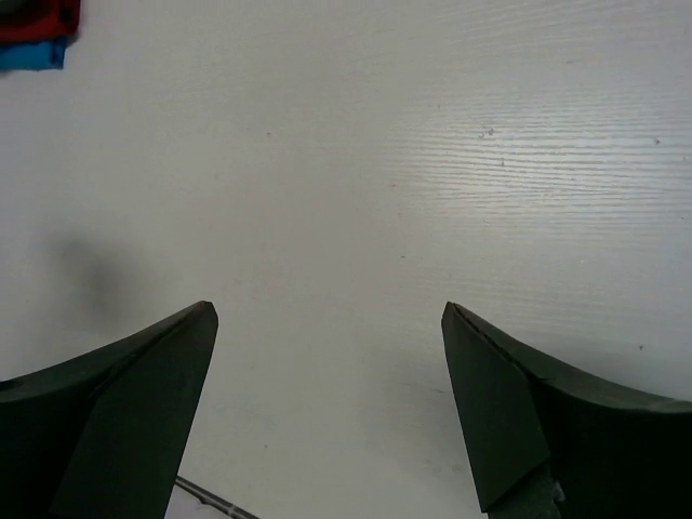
**For this image, determine the depth of the surface at (295, 104). I need it in millimeters.**
The image puts the surface at (295, 104) at a depth of 350 mm.

**I want to know how far the surface at (125, 302) is from the camera. I need it in millimeters.**
Looking through the camera, the surface at (125, 302) is about 473 mm away.

**Who's farther from the camera here, the surface at (585, 388) or the surface at (237, 481)?**
Seen from the camera, of the surface at (585, 388) and the surface at (237, 481) the further one is the surface at (237, 481).

**Give me the range from the camera to the surface at (590, 404). I need it in millimeters.**
From the lens, the surface at (590, 404) is about 64 mm away.

**I'd like the distance from the camera to the surface at (119, 239). I need it in millimeters.**
From the lens, the surface at (119, 239) is about 477 mm away.

**Judging from the image, how far is the surface at (172, 25) from the surface at (119, 239), in millimeters?**
distance from the surface at (172, 25) to the surface at (119, 239) is roughly 235 mm

**Say how far the surface at (237, 481) is from the surface at (295, 104). I need it in millimeters.**
From the surface at (237, 481) to the surface at (295, 104) it is 341 mm.

**What's the distance from my viewpoint to the surface at (172, 25), in millimeters?**
Relative to the camera, the surface at (172, 25) sits at a depth of 427 mm.

